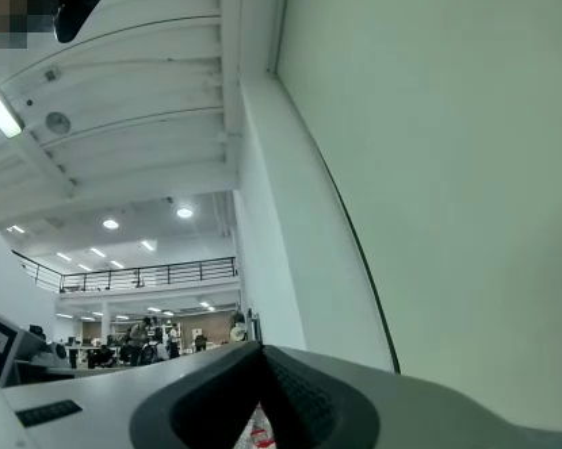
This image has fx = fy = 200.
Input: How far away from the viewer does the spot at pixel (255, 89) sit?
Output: Around 0.940 metres.
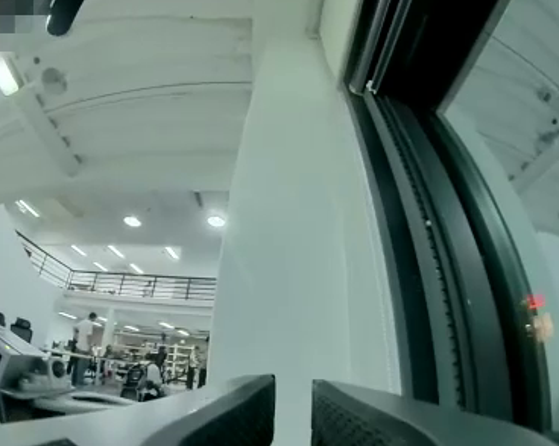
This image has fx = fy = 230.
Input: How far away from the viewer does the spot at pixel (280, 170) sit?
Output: Around 0.406 metres.
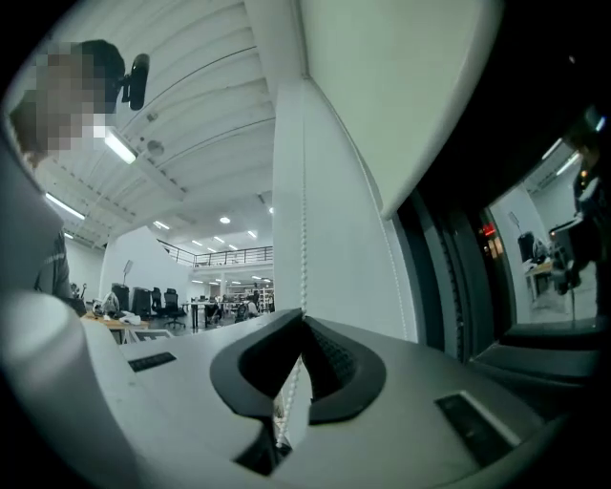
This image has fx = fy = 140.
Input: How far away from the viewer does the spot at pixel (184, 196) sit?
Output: Around 1.709 metres.
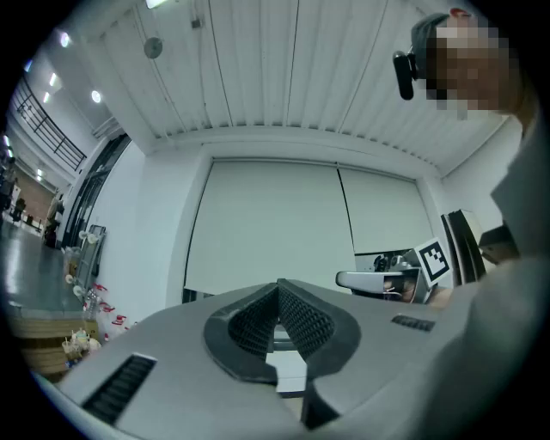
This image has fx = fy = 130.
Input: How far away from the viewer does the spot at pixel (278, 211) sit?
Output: Around 1.200 metres.
